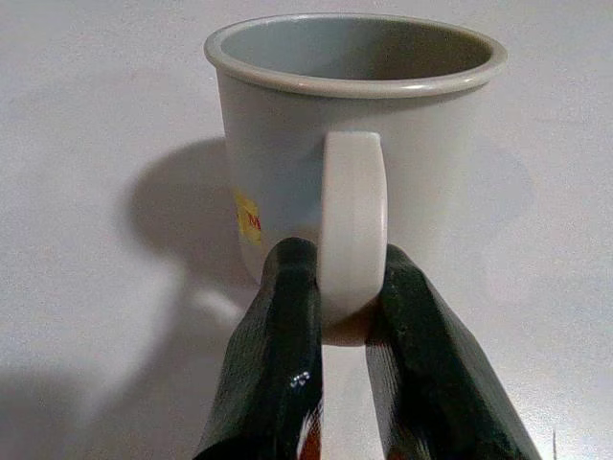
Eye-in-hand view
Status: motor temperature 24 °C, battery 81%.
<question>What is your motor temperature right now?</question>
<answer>24 °C</answer>
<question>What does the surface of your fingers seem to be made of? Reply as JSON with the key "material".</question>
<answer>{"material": "rubber or soft plastic"}</answer>
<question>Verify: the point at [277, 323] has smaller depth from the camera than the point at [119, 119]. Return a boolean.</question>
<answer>True</answer>
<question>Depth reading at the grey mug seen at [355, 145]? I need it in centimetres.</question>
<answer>8.7</answer>
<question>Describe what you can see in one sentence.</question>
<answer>Two dark gripper fingers are on either side of the handle of a pale mug, which stands upright on a plain light surface.</answer>
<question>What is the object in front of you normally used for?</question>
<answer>Holding drinks</answer>
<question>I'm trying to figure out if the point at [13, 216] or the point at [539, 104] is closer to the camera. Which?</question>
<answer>point at [13, 216]</answer>
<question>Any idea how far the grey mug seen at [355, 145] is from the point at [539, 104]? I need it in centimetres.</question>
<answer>20.3</answer>
